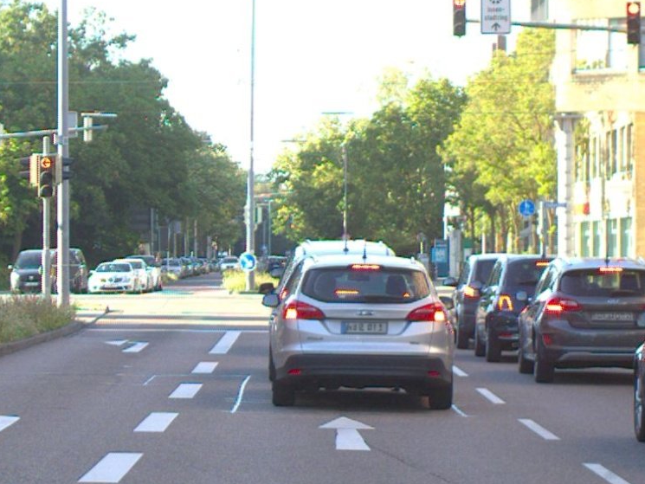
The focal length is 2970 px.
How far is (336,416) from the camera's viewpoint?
1051 inches

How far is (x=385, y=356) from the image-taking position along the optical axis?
28.2 m

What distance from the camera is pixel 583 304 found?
34759 mm

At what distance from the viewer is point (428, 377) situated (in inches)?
1146

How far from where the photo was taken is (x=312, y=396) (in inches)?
1140

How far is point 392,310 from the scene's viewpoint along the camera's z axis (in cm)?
2808

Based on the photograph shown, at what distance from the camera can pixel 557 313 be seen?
34812mm
